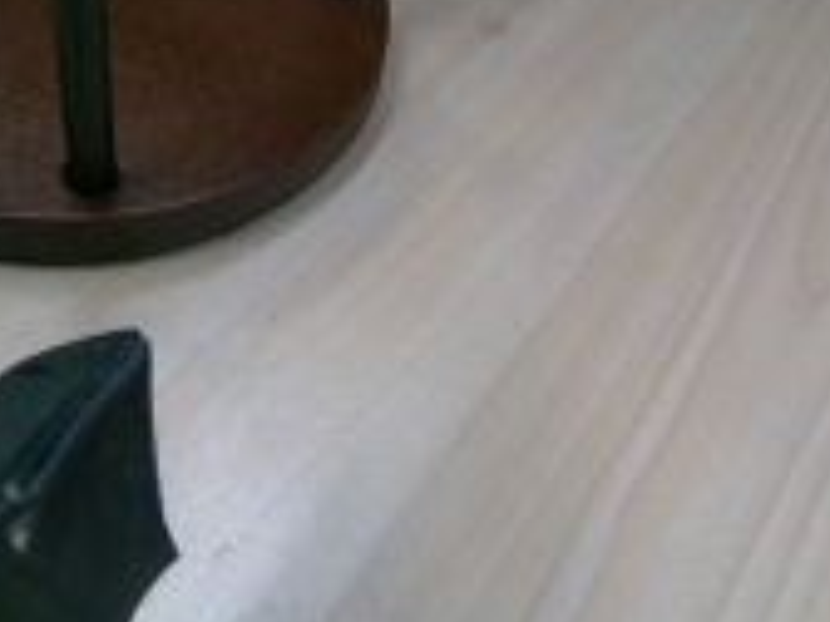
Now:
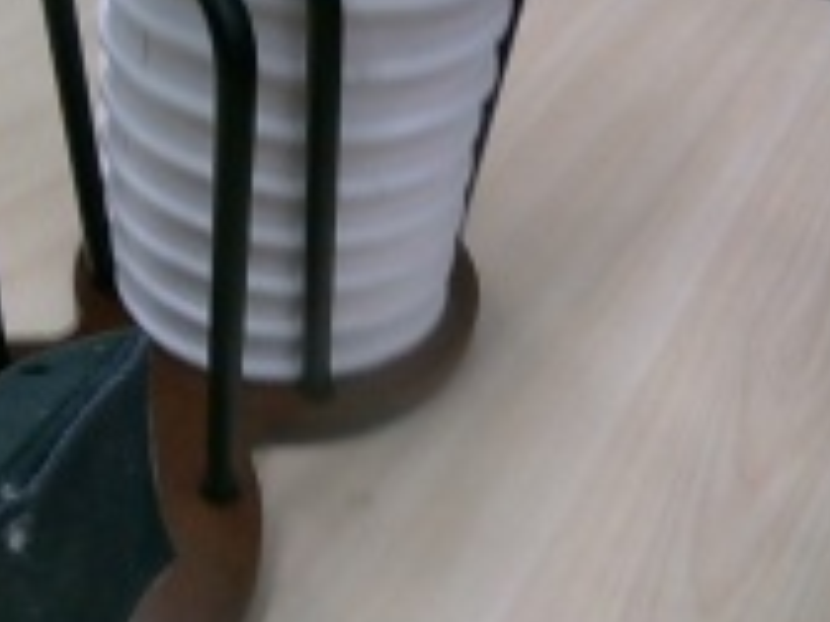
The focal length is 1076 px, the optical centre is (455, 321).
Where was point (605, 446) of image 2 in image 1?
[769, 8]
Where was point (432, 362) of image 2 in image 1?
out of view
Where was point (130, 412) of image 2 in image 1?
on the gripper
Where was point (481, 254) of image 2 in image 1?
out of view
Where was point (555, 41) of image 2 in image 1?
out of view
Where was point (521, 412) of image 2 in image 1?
out of view
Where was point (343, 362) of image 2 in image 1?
out of view
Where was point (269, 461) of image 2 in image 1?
out of view
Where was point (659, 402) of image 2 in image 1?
out of view
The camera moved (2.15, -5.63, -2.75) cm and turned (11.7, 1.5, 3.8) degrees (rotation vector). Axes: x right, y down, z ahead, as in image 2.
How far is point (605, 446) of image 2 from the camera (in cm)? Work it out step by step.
Same point in image 1: (769, 8)
Lens distortion: small
Without the rotation = (769, 8) rotated by (-11.7, -1.5, -3.8) degrees = (714, 219)
Disparity in y = 219 − 446 = -227 px
Pixels from centre = 219 − 321 = -102 px
Depth = (focal length × move down − pixels from centre × move ahead) ÷ disparity = (1076 × (-5.63) − (-102) × (-2.75)) ÷ (-227) = (-6057.88 − 280.5) ÷ (-227) = -6338.38 ÷ (-227) = 27.9 cm
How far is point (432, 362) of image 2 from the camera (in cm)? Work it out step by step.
Same point in image 1: out of view, so can't triangulate
Depth by eye ≈ 27.4 cm
